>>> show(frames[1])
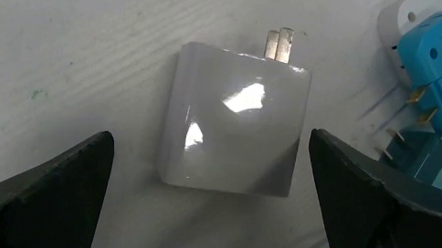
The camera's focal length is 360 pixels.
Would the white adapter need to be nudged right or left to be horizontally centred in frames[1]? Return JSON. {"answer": "left"}
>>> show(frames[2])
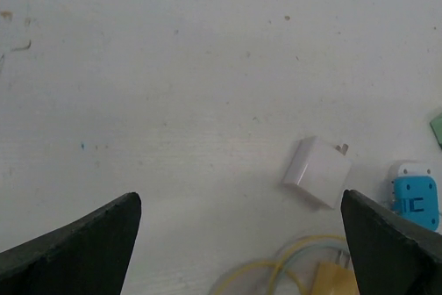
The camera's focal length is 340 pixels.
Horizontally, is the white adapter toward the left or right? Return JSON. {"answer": "right"}
